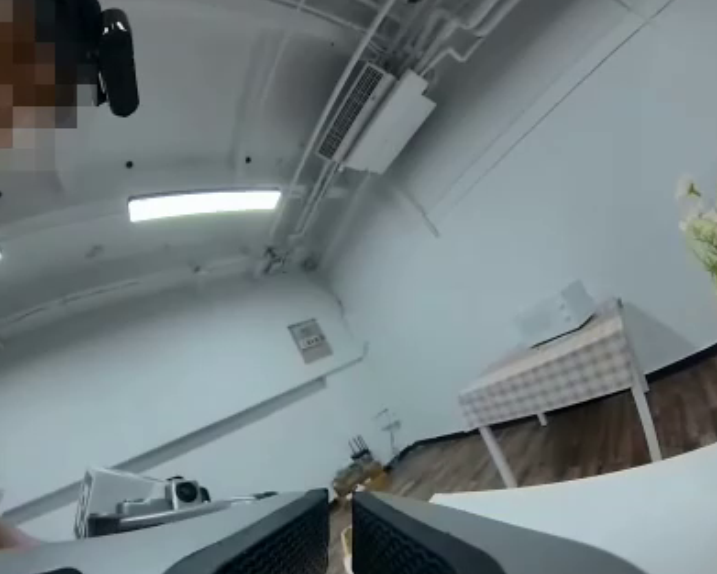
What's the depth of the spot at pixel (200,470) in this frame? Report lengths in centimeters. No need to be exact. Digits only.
196
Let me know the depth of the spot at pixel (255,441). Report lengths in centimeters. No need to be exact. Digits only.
238
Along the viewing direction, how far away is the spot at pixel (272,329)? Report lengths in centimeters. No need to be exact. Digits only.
318
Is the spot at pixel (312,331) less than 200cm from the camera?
No
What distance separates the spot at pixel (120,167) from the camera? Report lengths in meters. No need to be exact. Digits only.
1.76
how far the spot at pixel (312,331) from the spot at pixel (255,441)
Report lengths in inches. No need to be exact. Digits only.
60
